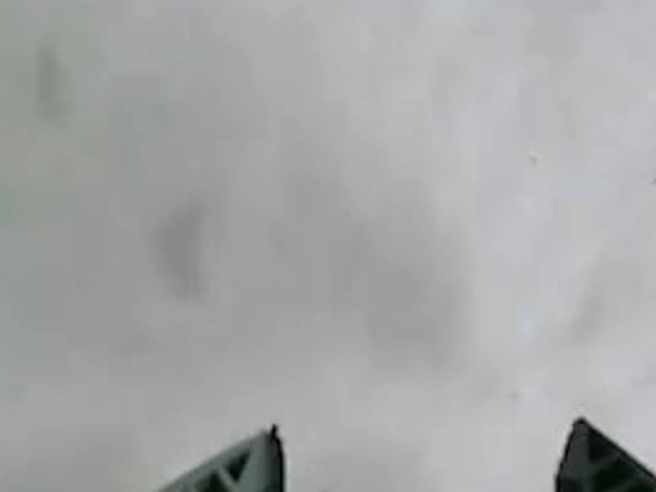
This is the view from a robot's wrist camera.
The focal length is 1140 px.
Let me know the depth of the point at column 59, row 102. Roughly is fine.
The point at column 59, row 102 sits about 13 cm away.
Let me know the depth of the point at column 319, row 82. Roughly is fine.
The point at column 319, row 82 sits about 13 cm away.
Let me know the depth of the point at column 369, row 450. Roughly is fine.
The point at column 369, row 450 sits about 14 cm away.
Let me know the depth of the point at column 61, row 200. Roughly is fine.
The point at column 61, row 200 sits about 13 cm away.
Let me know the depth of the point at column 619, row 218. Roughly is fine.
The point at column 619, row 218 sits about 13 cm away.
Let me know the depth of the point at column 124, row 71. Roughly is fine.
The point at column 124, row 71 sits about 13 cm away.
